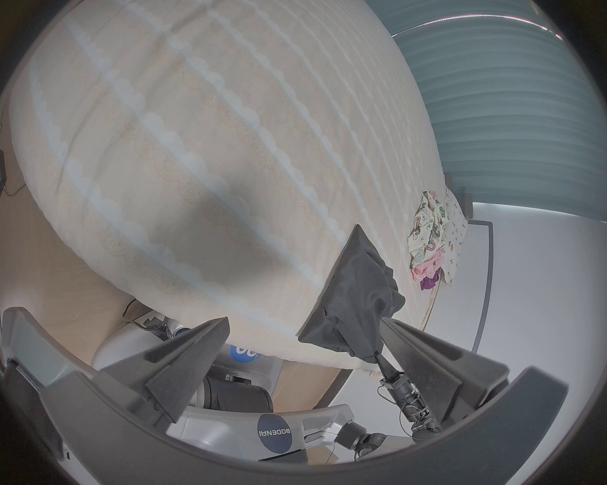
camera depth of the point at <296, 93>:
17cm
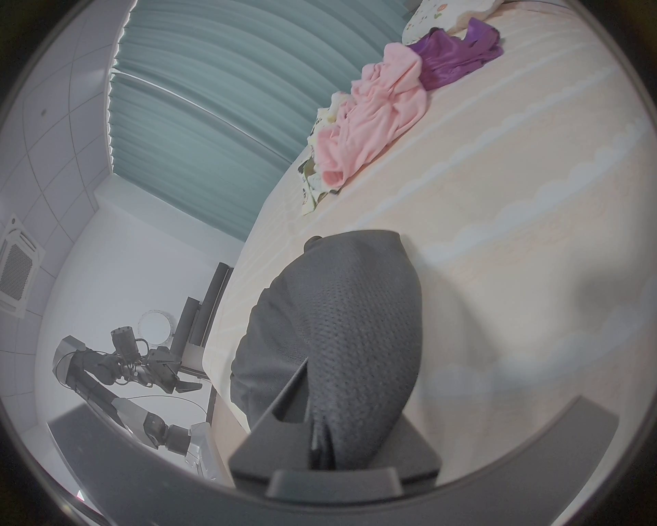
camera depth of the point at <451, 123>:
13cm
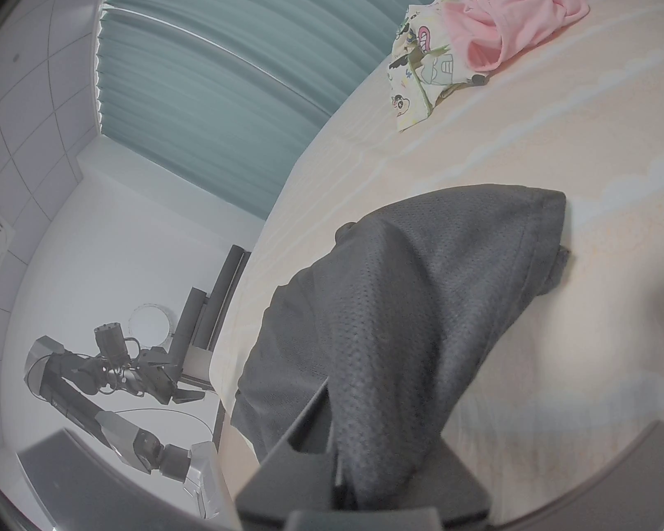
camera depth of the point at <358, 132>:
40cm
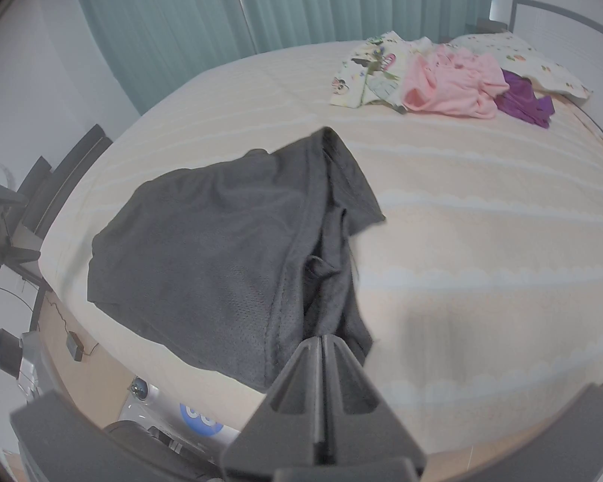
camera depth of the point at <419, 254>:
13cm
